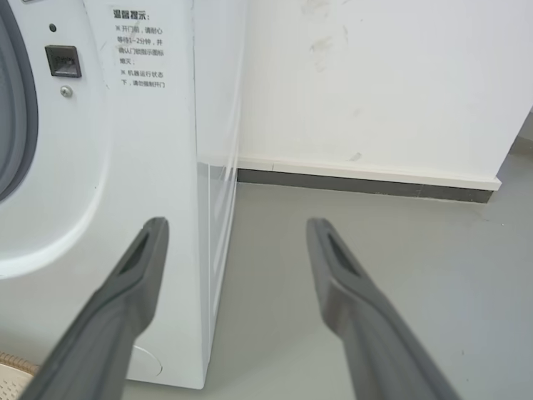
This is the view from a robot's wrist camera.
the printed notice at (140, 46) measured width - 3 cm
